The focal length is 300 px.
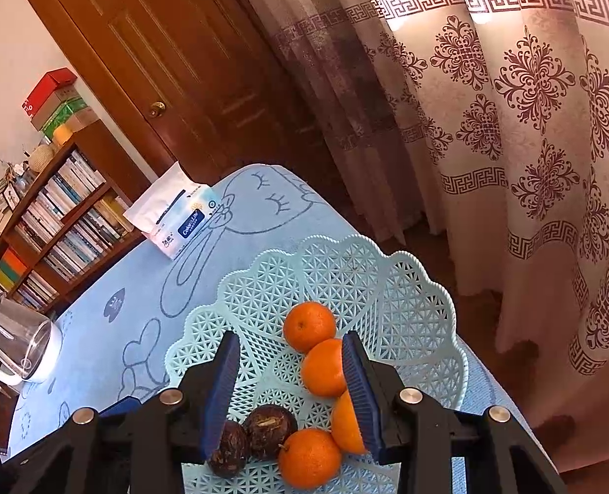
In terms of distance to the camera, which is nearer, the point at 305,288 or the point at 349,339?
the point at 349,339

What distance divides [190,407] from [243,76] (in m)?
1.322

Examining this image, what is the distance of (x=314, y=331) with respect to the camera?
20.7 centimetres

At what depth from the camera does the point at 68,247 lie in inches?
48.73

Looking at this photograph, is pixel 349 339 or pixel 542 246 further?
pixel 542 246

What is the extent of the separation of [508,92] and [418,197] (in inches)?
31.47

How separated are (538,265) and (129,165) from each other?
59.10 inches

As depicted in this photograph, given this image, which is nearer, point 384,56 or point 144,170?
point 384,56

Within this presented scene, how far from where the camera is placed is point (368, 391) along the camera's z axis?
7.9cm

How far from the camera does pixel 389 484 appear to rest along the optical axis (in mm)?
115

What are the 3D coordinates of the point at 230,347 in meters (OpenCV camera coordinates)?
(-0.027, 0.036, 0.104)

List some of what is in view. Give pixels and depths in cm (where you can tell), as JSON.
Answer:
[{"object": "pale green lattice fruit basket", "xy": [414, 294], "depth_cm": 18.2}, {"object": "glass kettle", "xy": [20, 344]}, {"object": "tissue box", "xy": [175, 216], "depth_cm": 43.5}]

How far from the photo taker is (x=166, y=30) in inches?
36.49

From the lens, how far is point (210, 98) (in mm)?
1153

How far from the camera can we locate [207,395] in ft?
0.254

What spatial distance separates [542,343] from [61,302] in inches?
88.64

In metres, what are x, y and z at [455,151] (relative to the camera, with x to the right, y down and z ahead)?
(0.312, -0.199, 0.550)

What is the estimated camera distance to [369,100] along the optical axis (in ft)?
2.696
